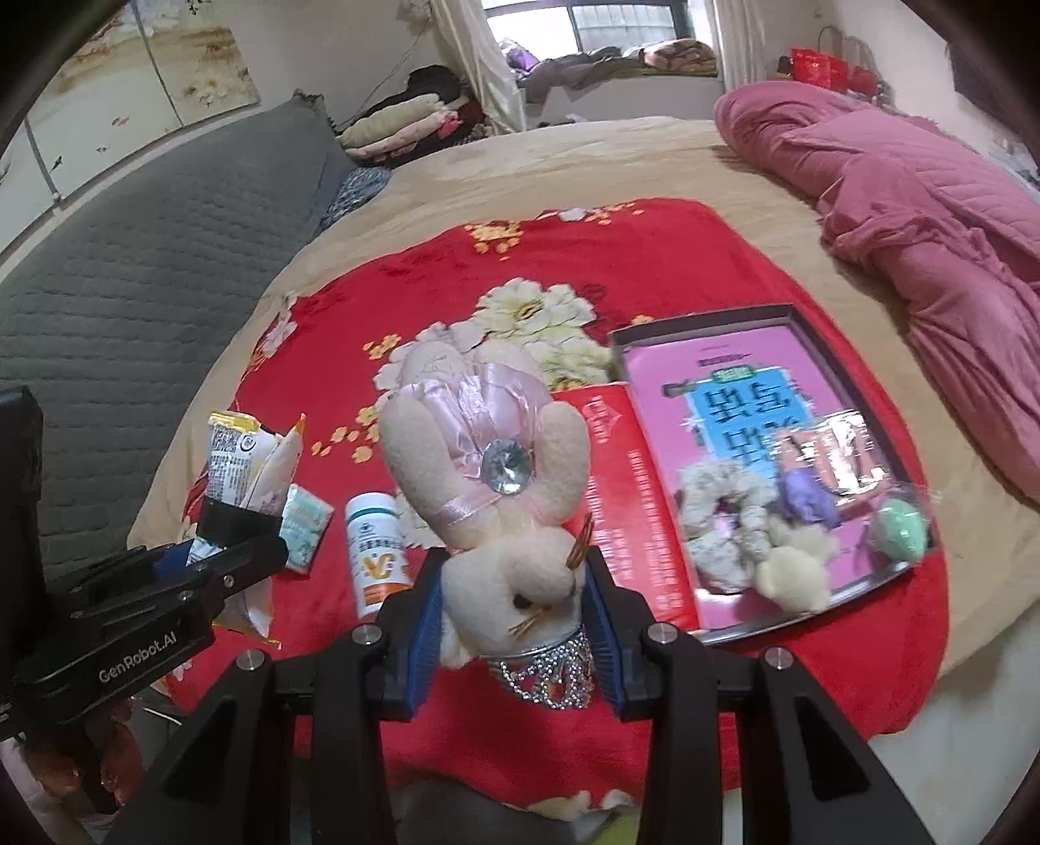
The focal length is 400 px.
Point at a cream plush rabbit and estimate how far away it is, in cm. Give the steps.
Pixel: (489, 459)
Endpoints: (418, 513), (589, 465)
Size in the image = sqrt((589 - 418)**2 + (513 - 465)**2) = 178 px
Physical size ~ 5.0 cm
Distance = focal length * physical size / size in the image = 400 * 5.0 / 178 = 11.2 cm
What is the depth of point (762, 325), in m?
0.364
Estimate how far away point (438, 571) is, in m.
0.103
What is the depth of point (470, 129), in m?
1.431
